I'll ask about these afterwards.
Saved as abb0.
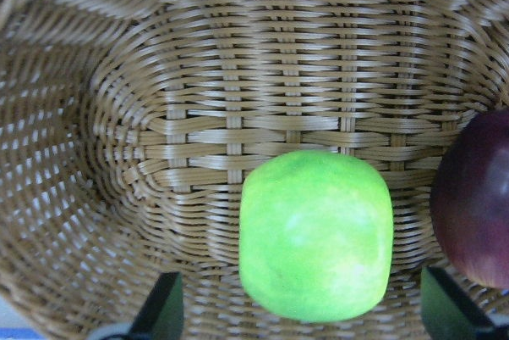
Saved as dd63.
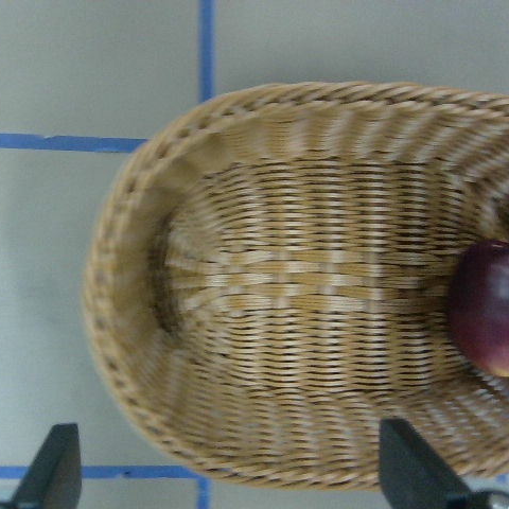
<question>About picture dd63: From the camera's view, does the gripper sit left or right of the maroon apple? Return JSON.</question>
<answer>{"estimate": "left"}</answer>
